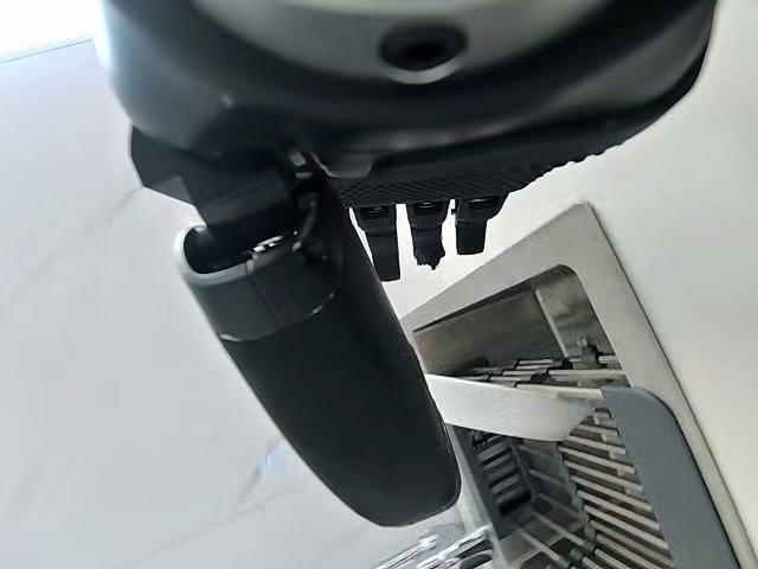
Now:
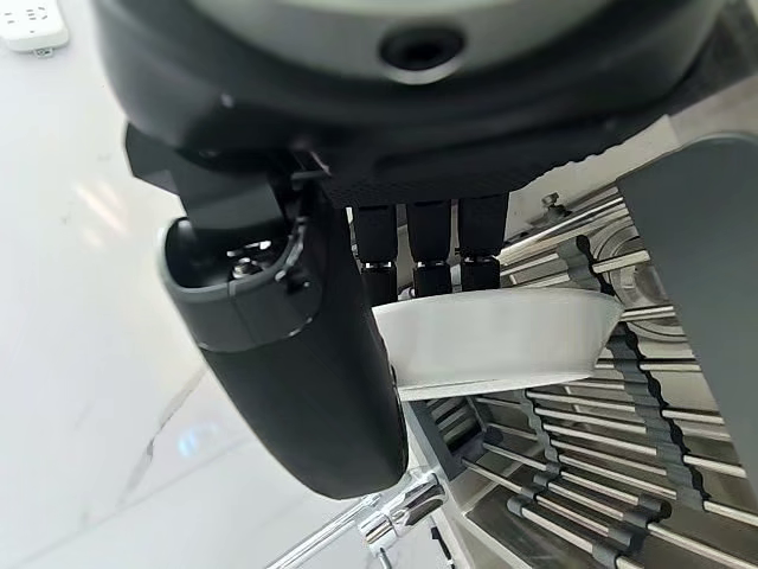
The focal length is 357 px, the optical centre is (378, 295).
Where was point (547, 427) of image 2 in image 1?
[587, 508]
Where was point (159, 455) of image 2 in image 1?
[262, 476]
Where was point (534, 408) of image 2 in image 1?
[577, 490]
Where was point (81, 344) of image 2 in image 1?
[215, 381]
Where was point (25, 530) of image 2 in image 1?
[161, 523]
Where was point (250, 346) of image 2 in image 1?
on the gripper
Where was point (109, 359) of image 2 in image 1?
[234, 395]
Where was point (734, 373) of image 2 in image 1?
[664, 517]
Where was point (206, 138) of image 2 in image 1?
on the gripper
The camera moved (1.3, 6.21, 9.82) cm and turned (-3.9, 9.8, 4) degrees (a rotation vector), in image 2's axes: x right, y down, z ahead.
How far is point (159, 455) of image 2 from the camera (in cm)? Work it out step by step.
Match in image 1: (262, 476)
Lens distortion: small
With the camera's turn undone = (262, 476) rotated by (3.9, -9.8, -4) degrees = (208, 468)
Shift in x = 208 - 159 = 49 px
Pixels from centre = 208 - 378 = -170 px
Depth = (focal length * move right - pixels from centre * move ahead) / shift = (357 * 1.3 - (-170) * 9.82) / 49 = (464.1 - (-1669.4)) / 49 = 2133.5 / 49 = 43.5 cm
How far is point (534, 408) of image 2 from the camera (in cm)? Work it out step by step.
Match in image 1: (577, 490)
Lens distortion: small
With the camera's turn undone = (577, 490) rotated by (3.9, -9.8, -4) degrees = (509, 436)
Shift in y = 436 - 408 = 28 px
Pixels from centre = 436 - 295 = 141 px
Depth = (focal length * move down - pixels from centre * move ahead) / shift = (357 * 6.21 - 141 * 9.82) / 28 = (2216.97 - 1384.62) / 28 = 832.35 / 28 = 29.7 cm
